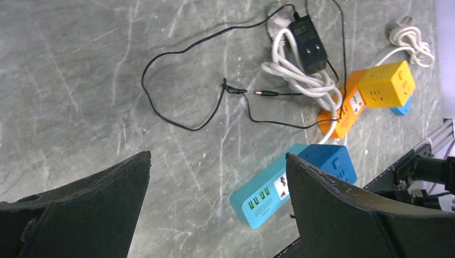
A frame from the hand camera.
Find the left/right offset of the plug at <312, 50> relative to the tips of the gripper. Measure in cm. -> 12.4cm right
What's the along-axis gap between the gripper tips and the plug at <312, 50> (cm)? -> 21.3cm
